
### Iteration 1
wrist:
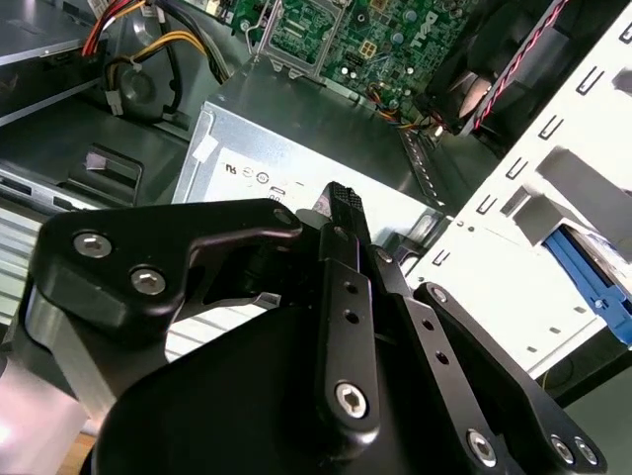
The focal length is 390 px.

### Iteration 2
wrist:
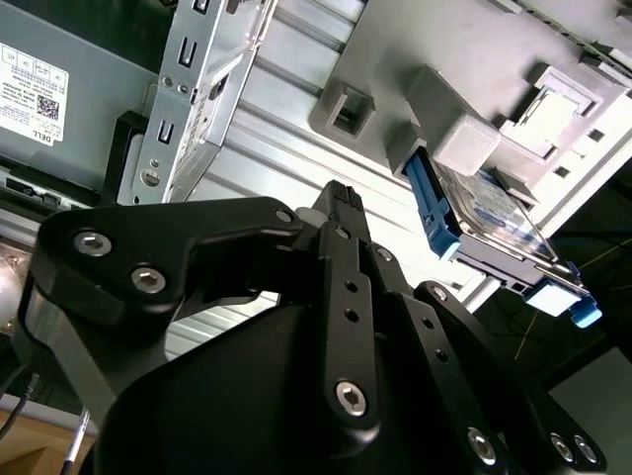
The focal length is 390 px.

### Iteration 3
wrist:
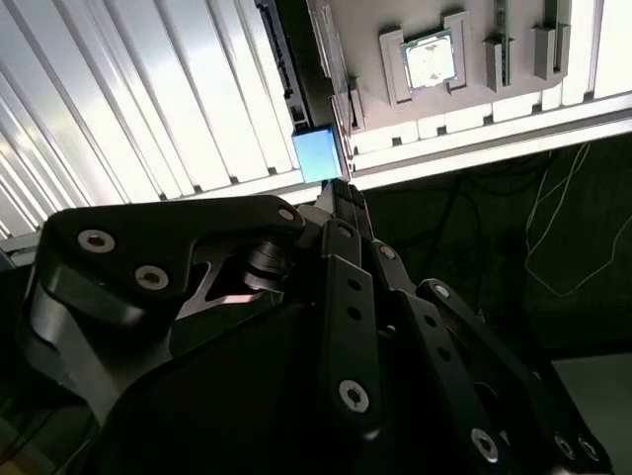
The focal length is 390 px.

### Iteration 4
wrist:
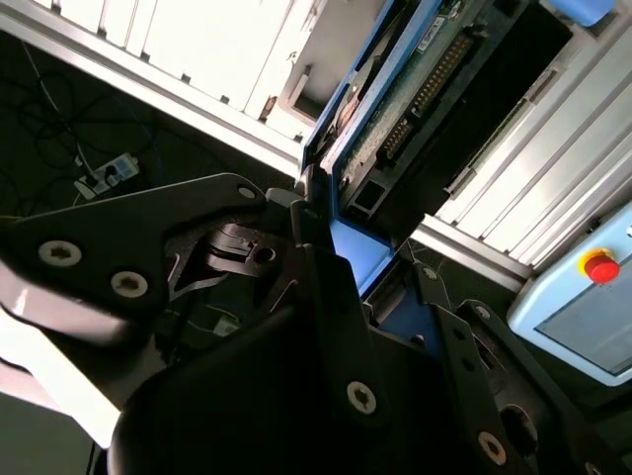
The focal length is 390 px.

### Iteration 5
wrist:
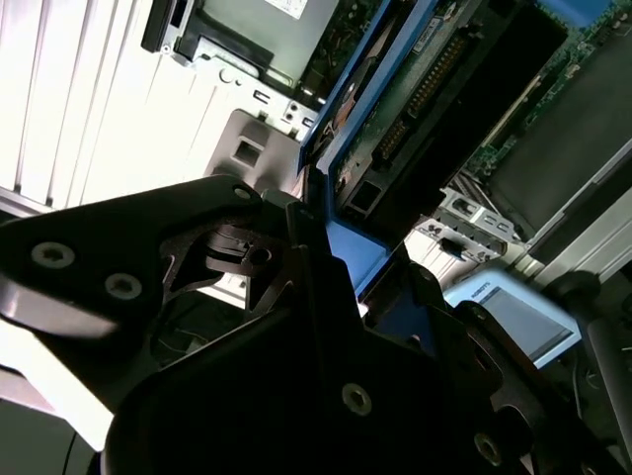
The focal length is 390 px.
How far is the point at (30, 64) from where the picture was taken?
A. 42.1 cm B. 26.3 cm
A.
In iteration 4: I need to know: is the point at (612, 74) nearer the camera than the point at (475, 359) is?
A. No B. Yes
A.
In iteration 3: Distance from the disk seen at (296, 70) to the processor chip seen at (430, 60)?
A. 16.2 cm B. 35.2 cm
A.
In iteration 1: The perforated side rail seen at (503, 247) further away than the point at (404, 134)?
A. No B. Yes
B.
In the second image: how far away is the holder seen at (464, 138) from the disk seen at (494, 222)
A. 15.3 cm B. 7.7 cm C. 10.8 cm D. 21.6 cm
B.
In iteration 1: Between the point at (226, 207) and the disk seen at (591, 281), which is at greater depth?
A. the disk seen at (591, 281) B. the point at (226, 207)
A.
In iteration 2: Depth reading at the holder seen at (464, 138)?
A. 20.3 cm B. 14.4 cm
A.
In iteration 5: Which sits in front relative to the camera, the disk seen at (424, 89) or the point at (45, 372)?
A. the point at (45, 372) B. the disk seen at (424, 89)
A.
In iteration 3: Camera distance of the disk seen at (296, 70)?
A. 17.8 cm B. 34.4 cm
A.
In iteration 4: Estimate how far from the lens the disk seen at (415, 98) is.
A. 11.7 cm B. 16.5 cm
A.
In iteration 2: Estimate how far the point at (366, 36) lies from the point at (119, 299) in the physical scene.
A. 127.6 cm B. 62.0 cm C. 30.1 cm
C.
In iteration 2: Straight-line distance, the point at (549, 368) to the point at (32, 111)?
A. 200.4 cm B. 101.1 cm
A.
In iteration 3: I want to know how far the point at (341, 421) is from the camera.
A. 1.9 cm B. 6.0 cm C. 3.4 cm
B.
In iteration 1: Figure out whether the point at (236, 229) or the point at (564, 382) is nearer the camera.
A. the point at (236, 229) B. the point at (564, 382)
A.
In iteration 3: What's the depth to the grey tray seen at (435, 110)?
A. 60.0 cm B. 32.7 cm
B.
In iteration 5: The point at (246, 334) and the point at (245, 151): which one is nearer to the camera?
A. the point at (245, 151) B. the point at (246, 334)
B.
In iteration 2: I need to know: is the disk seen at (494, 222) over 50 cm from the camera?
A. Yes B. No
B.
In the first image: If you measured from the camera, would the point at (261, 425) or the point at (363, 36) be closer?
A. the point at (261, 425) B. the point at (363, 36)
A.
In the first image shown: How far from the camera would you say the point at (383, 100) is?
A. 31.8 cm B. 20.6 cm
A.
